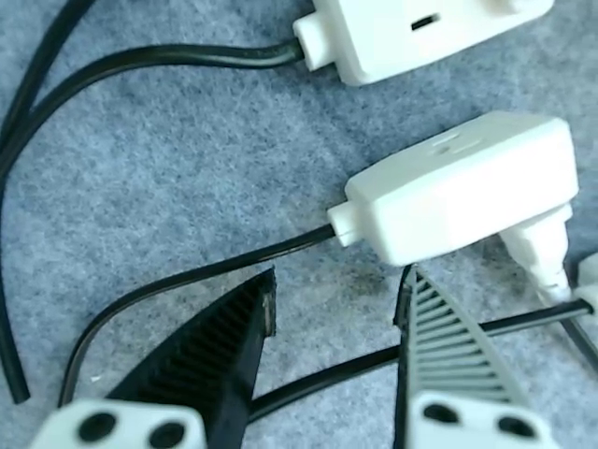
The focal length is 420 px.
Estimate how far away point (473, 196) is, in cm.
9.5
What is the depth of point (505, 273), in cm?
13.3
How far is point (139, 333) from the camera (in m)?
0.129
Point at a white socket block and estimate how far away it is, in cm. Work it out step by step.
Location: (467, 200)
Endpoints: (338, 238), (571, 139)
Span in the image = √((571 - 338)² + (238 - 139)²) = 253 px
True span ≈ 5.6 cm
Distance from the camera = focal length · true span / span in the image = 420 · 5.6 / 253 = 9.3 cm
